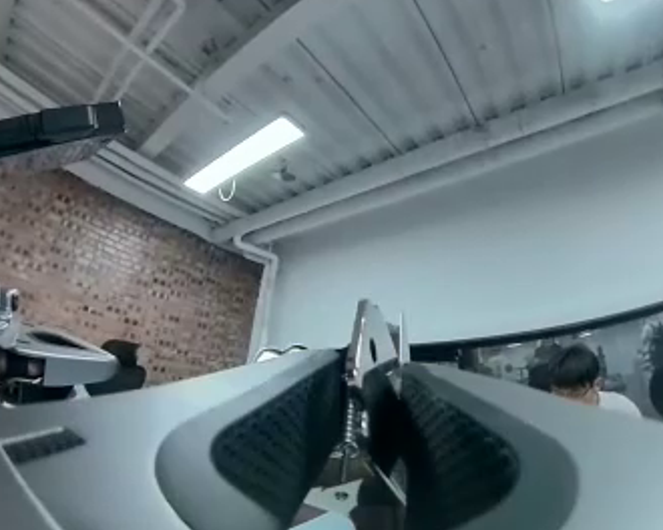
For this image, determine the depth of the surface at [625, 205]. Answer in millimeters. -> About 1326 mm.
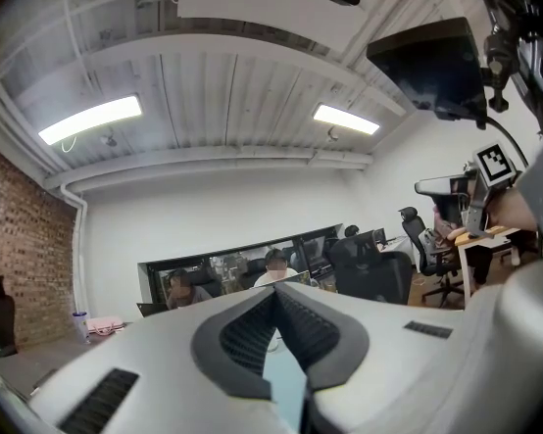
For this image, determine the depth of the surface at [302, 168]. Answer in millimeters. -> About 2651 mm.
